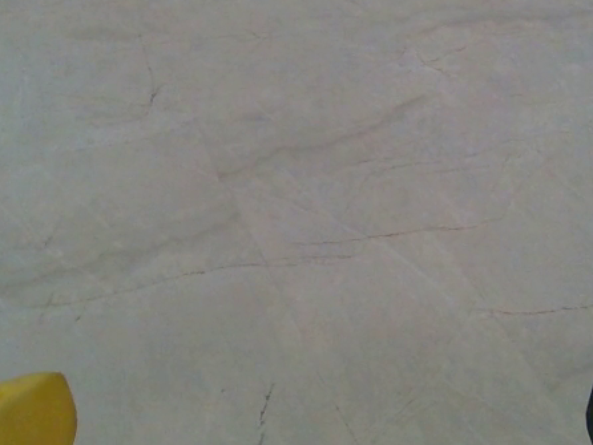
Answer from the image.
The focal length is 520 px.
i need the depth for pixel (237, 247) Approximately 7.5 in.
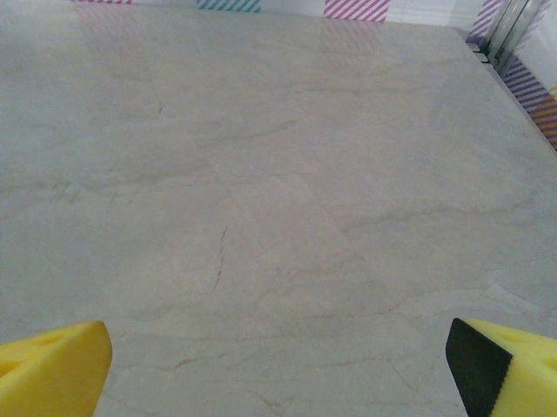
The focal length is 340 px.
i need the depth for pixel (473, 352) Approximately 3.3 in.
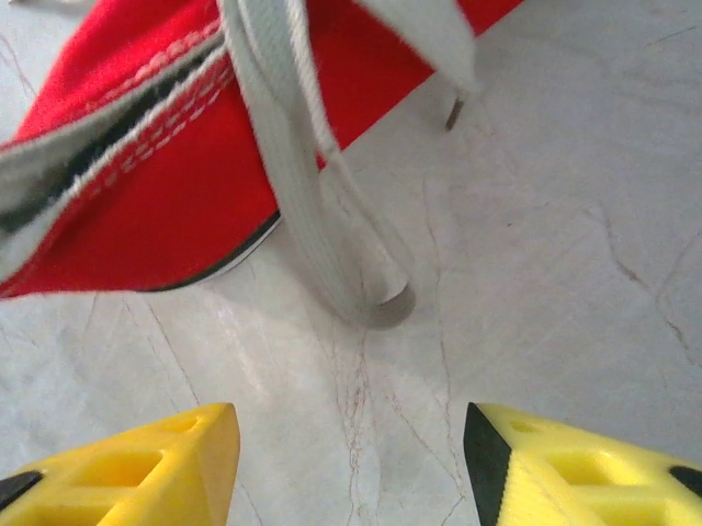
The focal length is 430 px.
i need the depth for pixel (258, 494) Approximately 5.9 in.
